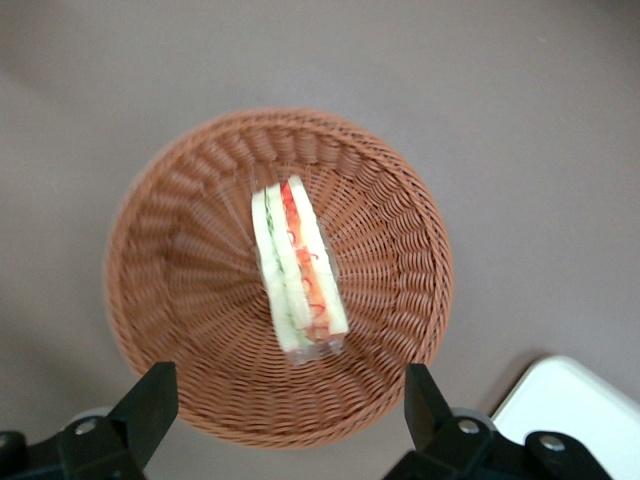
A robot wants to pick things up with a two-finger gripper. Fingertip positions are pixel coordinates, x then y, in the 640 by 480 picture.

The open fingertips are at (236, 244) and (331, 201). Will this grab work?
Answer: Yes

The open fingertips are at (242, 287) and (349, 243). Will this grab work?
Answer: Yes

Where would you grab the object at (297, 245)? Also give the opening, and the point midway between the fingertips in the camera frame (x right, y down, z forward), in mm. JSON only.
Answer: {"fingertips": [[245, 272], [340, 245]], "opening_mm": 73, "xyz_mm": [-22, 10, 290]}

